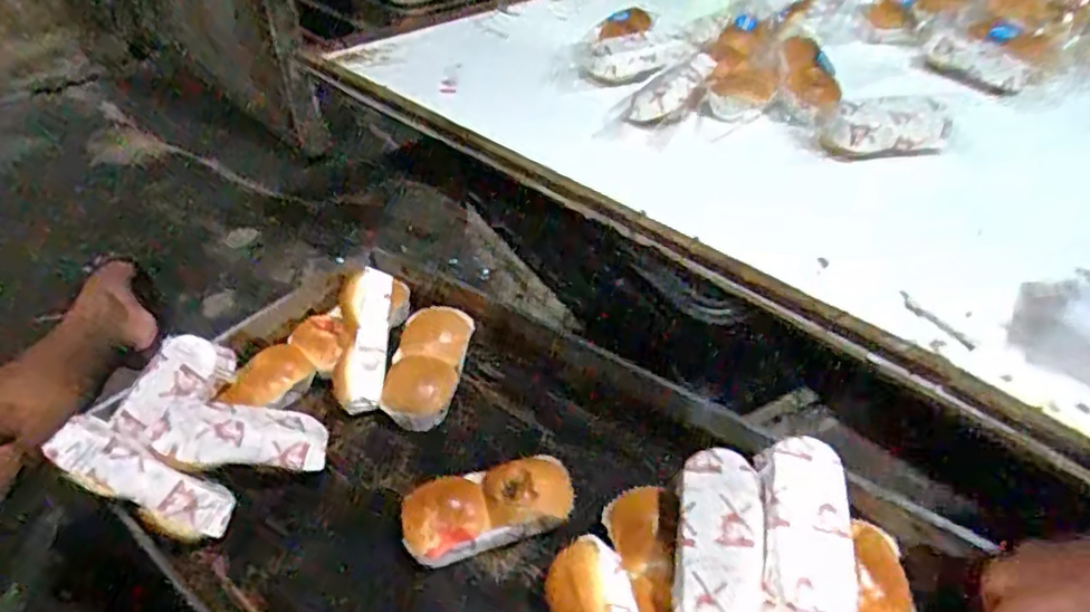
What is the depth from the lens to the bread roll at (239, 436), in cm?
63.2
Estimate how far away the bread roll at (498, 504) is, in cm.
60.3
